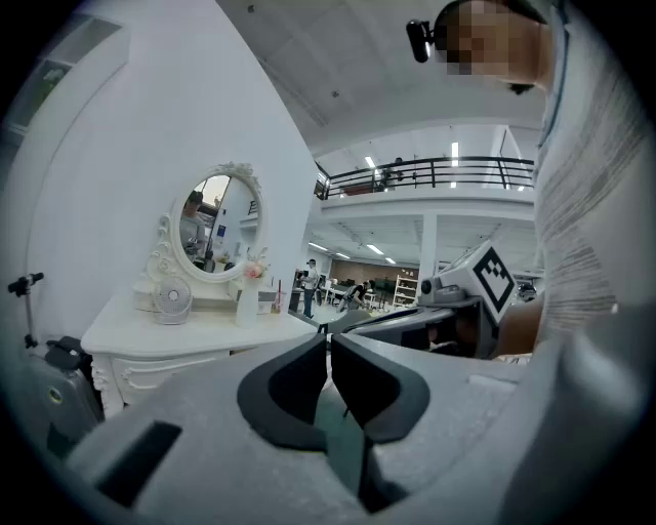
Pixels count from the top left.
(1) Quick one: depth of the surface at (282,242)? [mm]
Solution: 1105
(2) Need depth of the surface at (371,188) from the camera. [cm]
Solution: 330.4
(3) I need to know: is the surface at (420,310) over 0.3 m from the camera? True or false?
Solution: False.
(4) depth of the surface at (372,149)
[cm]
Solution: 391.8
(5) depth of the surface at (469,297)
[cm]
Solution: 11.7
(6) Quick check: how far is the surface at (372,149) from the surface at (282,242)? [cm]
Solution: 451.5
